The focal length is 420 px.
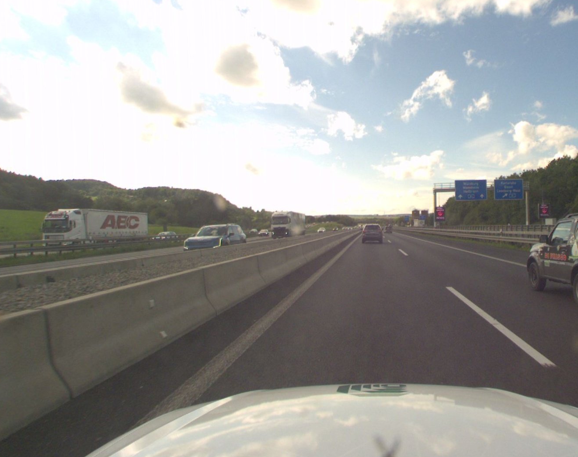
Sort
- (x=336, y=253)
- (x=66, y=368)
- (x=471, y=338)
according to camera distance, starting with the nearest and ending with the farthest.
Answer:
(x=66, y=368), (x=471, y=338), (x=336, y=253)

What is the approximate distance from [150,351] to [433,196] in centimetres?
7097

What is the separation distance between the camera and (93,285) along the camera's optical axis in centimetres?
703

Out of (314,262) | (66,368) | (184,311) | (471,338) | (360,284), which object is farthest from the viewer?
(314,262)

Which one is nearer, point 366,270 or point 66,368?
point 66,368

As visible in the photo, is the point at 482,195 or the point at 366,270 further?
the point at 482,195

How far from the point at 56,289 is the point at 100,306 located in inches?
87.4

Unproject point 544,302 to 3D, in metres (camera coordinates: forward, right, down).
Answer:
(7.50, 4.97, 1.43)

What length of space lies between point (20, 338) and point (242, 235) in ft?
68.3

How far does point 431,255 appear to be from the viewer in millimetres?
20754

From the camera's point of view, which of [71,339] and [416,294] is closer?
[71,339]

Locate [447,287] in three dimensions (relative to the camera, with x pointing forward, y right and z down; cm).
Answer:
(984, 388, 143)

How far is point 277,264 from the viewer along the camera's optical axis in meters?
13.1

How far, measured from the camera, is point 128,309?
5.61 metres

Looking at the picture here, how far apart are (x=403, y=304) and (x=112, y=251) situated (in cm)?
3355

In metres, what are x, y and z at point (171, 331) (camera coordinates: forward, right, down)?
(6.01, -1.48, 1.35)

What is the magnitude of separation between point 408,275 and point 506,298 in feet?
14.5

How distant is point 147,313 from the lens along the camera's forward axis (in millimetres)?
5815

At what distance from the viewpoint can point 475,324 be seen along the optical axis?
6.08 m

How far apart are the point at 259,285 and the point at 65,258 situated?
86.2ft

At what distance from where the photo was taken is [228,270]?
8873 mm

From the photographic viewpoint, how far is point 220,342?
5.89 metres

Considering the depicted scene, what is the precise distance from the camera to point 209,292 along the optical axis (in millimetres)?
7783
